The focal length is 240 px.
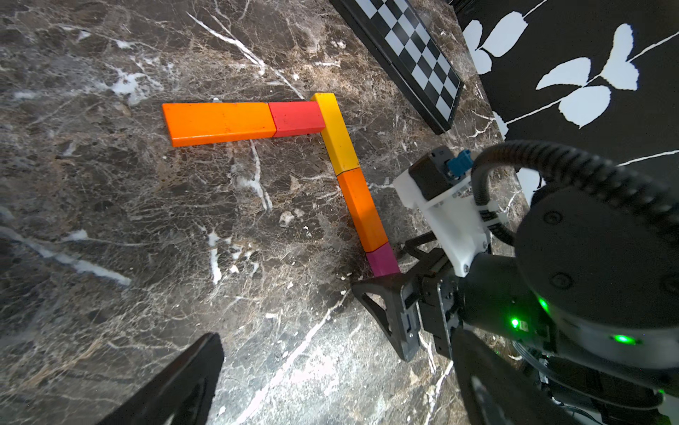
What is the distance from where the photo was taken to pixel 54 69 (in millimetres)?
166

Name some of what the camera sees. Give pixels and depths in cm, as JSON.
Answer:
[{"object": "yellow bar", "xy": [337, 134], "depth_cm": 27.7}, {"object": "short pink bar", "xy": [382, 261], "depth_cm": 27.1}, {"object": "long orange bar", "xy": [220, 123], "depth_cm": 20.7}, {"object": "shorter red-orange bar", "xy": [296, 118], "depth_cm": 25.1}]

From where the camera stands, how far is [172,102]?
0.665ft

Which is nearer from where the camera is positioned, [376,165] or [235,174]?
[235,174]

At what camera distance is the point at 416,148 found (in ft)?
1.259

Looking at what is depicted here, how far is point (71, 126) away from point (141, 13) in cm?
11.4

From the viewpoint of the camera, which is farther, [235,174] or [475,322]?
[235,174]

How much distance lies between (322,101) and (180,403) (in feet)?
0.883

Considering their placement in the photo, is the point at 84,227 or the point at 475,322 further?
the point at 475,322

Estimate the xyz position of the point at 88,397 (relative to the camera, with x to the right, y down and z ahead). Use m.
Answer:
(-0.145, 0.106, 0.141)

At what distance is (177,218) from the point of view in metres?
0.185

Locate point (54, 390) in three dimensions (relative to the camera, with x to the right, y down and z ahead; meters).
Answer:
(-0.158, 0.098, 0.135)

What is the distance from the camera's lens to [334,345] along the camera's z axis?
0.230 metres

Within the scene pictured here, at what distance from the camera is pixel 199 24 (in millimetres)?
233

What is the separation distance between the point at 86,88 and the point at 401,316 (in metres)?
0.283

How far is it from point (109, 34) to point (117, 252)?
16.3 cm

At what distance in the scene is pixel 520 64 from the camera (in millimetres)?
596

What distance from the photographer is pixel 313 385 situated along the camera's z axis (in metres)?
0.212
